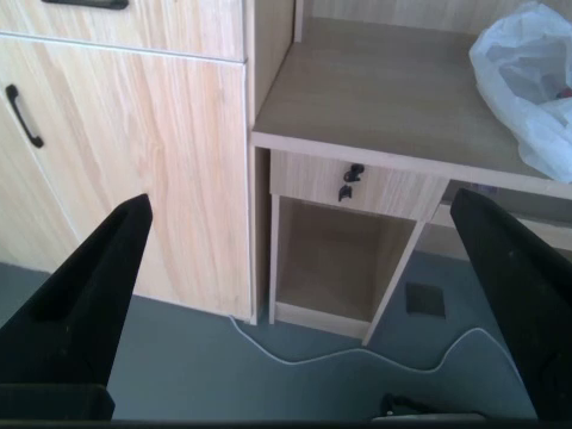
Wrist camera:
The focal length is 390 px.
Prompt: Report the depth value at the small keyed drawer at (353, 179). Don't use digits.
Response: six hundred forty-six millimetres

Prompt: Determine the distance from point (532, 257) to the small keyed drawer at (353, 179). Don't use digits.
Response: five hundred fifty-four millimetres

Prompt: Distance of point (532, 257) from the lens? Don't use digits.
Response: ninety-eight millimetres

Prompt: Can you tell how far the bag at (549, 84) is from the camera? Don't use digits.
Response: six hundred eighty-three millimetres

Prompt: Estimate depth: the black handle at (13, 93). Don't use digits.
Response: six hundred twenty millimetres

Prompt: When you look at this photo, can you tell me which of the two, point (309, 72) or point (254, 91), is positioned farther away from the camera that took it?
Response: point (309, 72)

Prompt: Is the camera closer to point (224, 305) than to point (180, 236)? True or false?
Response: false

